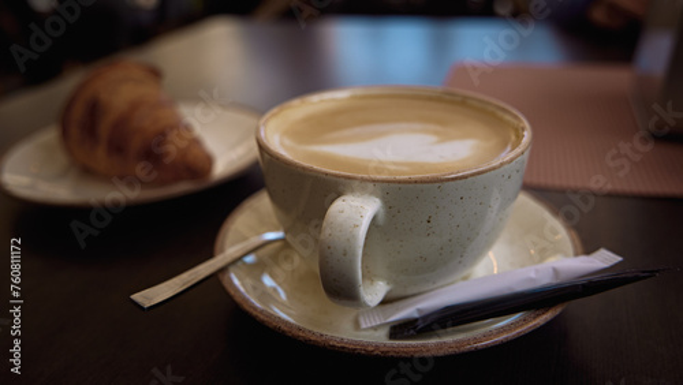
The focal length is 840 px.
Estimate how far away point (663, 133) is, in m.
0.508
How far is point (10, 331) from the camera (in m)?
0.352
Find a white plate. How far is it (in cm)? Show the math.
Pixel: (339, 328)
Opposite edges: (224, 287), (579, 251)
Apparent span = sqrt((579 - 224)**2 + (287 - 251)**2) = 357 px
Physical span ~ 14.9 cm
Distance = focal length * physical span / apparent span = 840 * 14.9 / 357 = 35.1 cm
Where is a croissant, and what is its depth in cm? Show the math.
Pixel: (131, 127)
Opposite edges: (73, 93), (209, 172)
Apparent span = sqrt((209 - 73)**2 + (172 - 93)**2) = 157 px
Physical span ~ 9.9 cm
Distance = focal length * physical span / apparent span = 840 * 9.9 / 157 = 53.0 cm
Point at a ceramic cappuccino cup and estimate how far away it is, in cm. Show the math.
Pixel: (391, 184)
Opposite edges: (268, 193), (522, 174)
Apparent span = sqrt((522 - 268)**2 + (193 - 174)**2) = 255 px
Physical span ~ 10.2 cm
Distance = focal length * physical span / apparent span = 840 * 10.2 / 255 = 33.6 cm
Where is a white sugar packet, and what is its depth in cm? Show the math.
Pixel: (489, 287)
Opposite edges: (358, 320), (620, 257)
Apparent span = sqrt((620 - 358)**2 + (320 - 257)**2) = 269 px
Physical span ~ 10.7 cm
Distance = focal length * physical span / apparent span = 840 * 10.7 / 269 = 33.4 cm
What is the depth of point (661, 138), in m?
0.508
